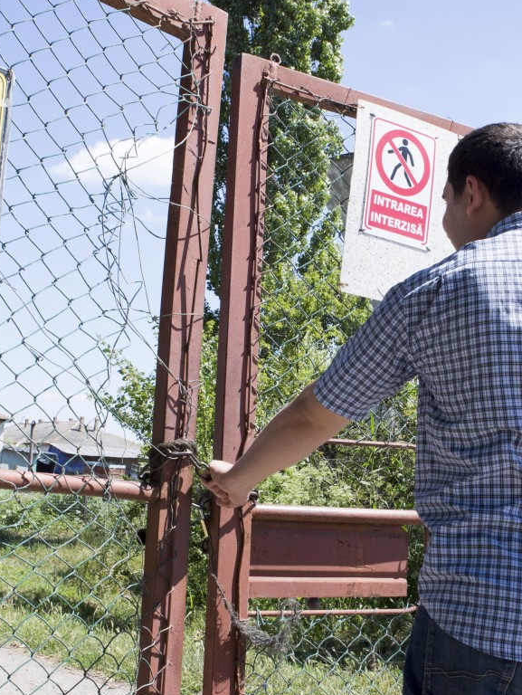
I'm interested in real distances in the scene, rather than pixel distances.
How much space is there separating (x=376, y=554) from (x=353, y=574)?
101 millimetres

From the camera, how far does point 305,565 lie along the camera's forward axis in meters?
2.53

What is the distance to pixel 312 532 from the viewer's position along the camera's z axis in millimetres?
2532

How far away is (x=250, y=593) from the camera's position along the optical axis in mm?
2385

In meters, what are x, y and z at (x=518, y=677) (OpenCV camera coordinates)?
(0.48, 0.62, 1.65)

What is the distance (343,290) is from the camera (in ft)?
8.59

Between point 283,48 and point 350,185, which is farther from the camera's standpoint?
point 283,48

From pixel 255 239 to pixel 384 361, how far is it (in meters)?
0.72

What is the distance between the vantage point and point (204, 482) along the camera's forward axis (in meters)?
2.22

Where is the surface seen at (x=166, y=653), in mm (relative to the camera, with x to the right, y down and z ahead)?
(-235, 762, 2220)

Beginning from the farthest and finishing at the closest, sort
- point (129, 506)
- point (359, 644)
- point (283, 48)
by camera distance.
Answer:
point (283, 48)
point (129, 506)
point (359, 644)

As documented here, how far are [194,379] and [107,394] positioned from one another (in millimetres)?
256

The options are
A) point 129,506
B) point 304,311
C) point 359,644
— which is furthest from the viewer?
point 129,506

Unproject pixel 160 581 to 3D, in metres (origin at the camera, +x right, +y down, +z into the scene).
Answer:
(-0.25, 0.58, 2.21)

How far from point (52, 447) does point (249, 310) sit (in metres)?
0.64

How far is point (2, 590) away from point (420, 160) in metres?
7.92

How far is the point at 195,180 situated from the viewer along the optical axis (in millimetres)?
2364

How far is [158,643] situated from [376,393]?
0.87 metres

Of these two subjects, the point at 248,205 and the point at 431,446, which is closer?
the point at 431,446

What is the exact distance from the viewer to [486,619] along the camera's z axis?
5.44ft

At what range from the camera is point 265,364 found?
13.8ft

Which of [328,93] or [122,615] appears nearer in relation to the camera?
[328,93]

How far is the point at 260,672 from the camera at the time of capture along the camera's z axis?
577 cm
